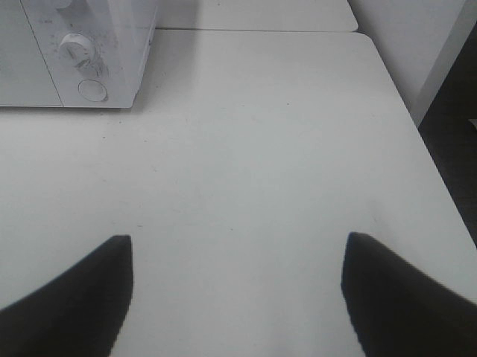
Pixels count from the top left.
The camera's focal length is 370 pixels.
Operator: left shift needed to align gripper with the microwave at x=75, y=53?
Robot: yep
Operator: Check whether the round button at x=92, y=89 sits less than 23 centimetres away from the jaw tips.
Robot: nope
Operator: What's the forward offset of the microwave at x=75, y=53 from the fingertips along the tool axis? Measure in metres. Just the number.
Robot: 0.351
